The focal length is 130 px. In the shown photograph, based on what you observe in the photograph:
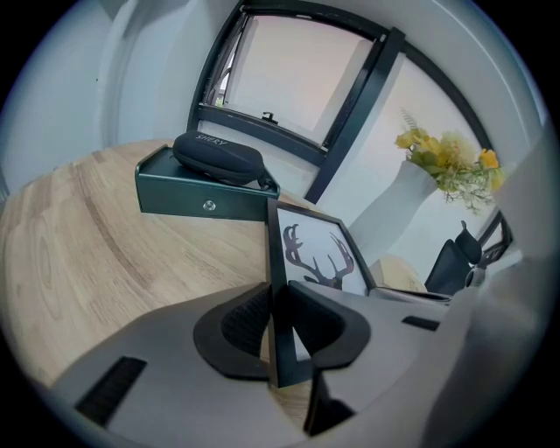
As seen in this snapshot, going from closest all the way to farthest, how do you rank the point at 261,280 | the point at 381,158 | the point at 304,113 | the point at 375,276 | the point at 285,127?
the point at 261,280 → the point at 375,276 → the point at 381,158 → the point at 304,113 → the point at 285,127

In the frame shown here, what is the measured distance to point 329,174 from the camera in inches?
24.11

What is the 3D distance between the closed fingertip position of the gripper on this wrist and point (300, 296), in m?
0.023

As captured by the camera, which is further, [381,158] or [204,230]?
[381,158]

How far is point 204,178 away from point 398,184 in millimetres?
312

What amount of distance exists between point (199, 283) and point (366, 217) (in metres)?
0.276

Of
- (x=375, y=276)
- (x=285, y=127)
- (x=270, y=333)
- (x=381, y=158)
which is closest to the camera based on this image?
(x=270, y=333)

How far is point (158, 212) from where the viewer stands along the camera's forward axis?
17.5 cm

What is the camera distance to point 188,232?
0.182 meters

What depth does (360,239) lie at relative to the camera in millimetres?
214

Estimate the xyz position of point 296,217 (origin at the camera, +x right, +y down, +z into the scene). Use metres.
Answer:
(0.022, -0.005, 0.173)

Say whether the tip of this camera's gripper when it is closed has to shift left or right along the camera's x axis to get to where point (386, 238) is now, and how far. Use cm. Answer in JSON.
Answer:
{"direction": "right", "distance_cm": 17.7}

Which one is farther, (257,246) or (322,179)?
(322,179)

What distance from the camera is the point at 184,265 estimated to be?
14.3 centimetres

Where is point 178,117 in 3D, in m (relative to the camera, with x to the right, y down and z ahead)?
(-0.605, -0.623, 0.549)

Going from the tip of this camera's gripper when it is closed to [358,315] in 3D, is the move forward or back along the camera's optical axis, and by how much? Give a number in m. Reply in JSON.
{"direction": "back", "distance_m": 0.057}

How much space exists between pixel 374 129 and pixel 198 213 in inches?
33.28

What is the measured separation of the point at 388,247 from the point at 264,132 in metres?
0.729

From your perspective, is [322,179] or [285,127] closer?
[322,179]

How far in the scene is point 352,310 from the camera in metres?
0.058

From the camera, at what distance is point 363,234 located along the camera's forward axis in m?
0.211

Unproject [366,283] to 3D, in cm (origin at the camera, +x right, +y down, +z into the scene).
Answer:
(11.3, 8.0, 14.4)

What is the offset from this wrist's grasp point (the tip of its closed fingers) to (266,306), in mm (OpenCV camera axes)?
(-18, 15, -16)

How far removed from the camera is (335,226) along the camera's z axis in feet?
0.648

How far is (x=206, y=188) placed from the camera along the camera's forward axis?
0.184 meters

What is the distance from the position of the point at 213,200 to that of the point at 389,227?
0.967 ft
